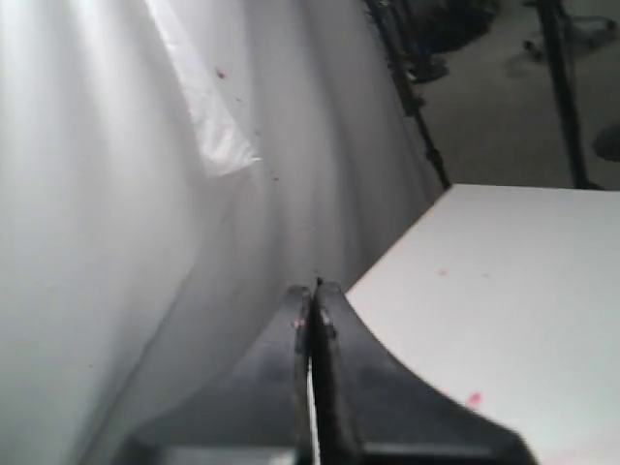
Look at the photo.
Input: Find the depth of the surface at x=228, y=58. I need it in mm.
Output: 956
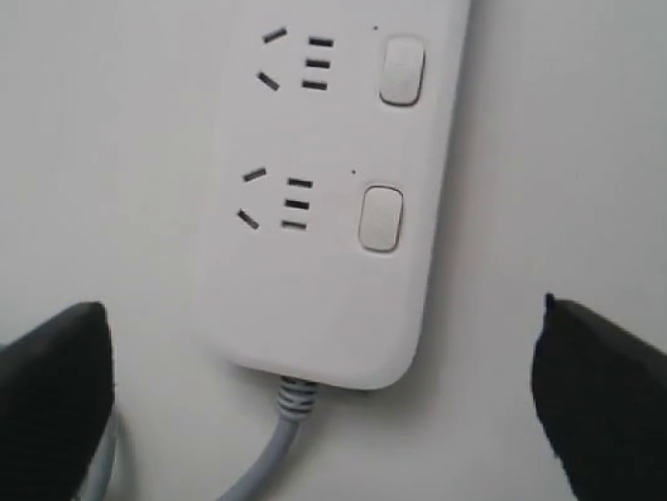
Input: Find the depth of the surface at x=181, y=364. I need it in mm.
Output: 225
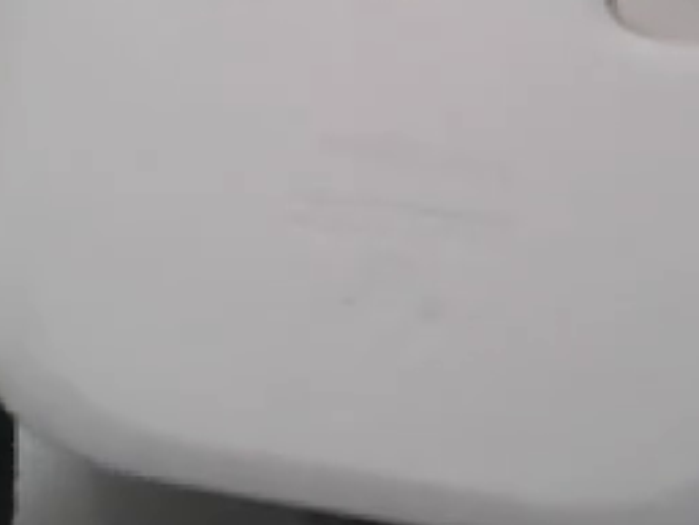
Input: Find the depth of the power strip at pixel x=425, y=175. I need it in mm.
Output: 99
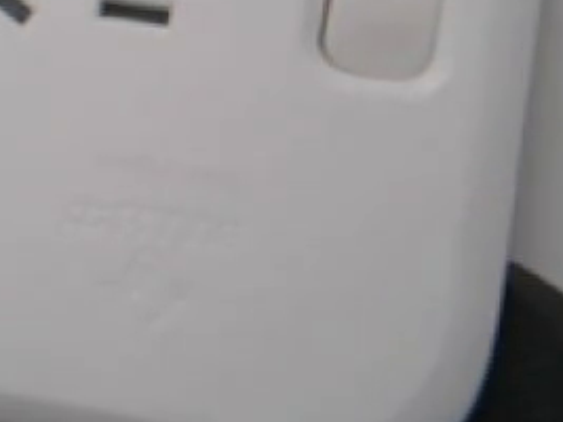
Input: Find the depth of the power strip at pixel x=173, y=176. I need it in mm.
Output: 103
